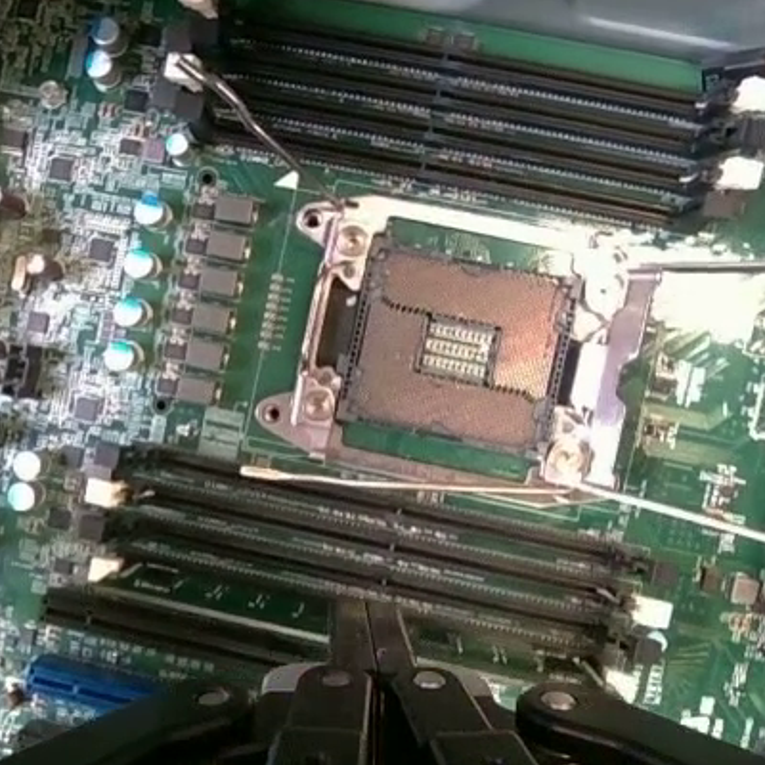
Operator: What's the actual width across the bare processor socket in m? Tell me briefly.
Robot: The bare processor socket is roughly 0.058 m across.
